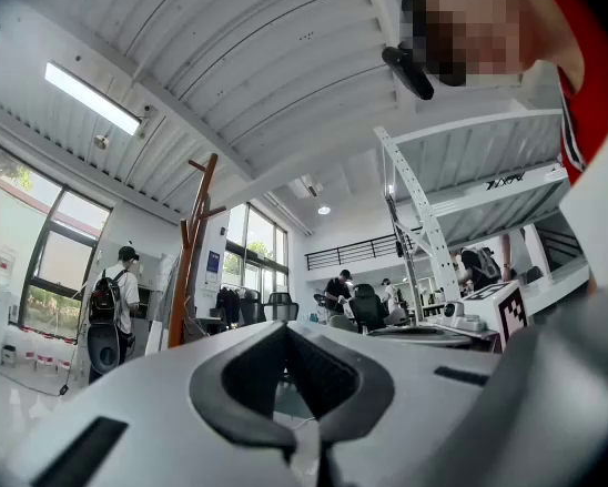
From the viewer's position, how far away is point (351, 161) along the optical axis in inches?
186.26

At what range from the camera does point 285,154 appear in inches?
73.69

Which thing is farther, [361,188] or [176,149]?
[361,188]

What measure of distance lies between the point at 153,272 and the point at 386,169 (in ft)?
9.488

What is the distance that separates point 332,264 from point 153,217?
6208 millimetres

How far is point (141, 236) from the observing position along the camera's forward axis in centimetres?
203.5

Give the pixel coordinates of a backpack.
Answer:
(114, 292)

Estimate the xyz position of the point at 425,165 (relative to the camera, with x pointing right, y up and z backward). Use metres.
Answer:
(0.760, 0.474, -0.876)

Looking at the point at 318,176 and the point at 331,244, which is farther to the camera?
the point at 331,244

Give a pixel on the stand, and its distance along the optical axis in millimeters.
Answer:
[192, 252], 417 millimeters

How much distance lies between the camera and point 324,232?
7398 millimetres

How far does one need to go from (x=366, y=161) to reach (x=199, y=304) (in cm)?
573.8

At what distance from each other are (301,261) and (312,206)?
237.9 centimetres

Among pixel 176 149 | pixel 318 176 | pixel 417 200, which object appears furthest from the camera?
pixel 318 176

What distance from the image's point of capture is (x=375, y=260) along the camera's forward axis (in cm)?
622.6

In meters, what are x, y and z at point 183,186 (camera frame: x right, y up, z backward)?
(-1.815, 0.873, -2.095)

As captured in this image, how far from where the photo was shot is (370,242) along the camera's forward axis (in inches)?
252.95

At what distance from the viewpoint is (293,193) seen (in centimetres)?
595.2

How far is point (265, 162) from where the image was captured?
1.951m
